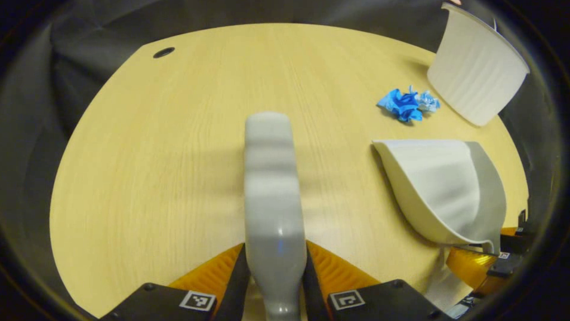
### What's the distance from my viewpoint to the point at [234, 71]? In mm, please.
~264 millimetres

### The point at [249, 29] or the small broom @ [271, 192]: which one is nearer the camera?
the small broom @ [271, 192]

### is the point at [407, 55] nearer to camera compared to the point at [237, 175]
no

### Distance of the point at [153, 222] from the lens? In mm, please.
~144 millimetres

### Depth estimate for the point at [214, 58], please. In mm, please.
~286 millimetres

### Determine whether the point at [264, 61] is positioned at a distance of less than 130 millimetres from the camera.
no

